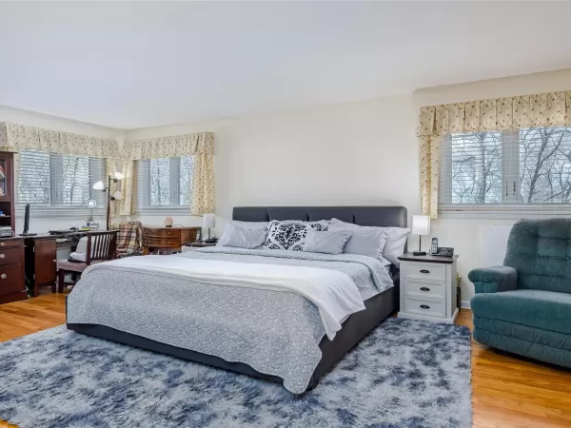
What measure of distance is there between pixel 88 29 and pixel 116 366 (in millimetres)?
2439

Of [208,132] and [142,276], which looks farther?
[208,132]

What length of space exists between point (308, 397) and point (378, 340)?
1173 mm

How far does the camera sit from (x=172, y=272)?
9.83 feet

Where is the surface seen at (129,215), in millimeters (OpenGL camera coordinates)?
(-2637, -25, -6644)

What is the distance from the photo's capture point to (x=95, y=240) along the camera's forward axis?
4749 millimetres

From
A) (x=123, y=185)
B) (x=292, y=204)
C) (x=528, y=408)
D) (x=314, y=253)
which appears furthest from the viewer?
(x=123, y=185)

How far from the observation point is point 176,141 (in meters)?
6.14

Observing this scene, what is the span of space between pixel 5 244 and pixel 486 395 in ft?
16.6

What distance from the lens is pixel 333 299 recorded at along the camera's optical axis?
2.70m

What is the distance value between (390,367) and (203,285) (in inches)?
55.6

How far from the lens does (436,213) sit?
439cm

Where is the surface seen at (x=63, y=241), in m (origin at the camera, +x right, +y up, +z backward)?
(-3.07, -0.38, -5.40)

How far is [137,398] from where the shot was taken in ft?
7.51

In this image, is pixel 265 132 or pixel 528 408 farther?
pixel 265 132

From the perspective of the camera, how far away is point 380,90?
4492 millimetres

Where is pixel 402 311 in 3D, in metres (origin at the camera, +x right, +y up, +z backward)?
(1.16, -0.98, -4.00)

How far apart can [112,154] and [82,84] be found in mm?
2474

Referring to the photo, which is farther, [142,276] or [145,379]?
[142,276]

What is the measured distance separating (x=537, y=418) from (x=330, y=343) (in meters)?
1.17

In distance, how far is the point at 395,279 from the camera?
411 centimetres

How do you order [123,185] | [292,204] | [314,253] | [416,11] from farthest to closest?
[123,185] > [292,204] > [314,253] > [416,11]

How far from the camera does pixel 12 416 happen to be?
82.7 inches
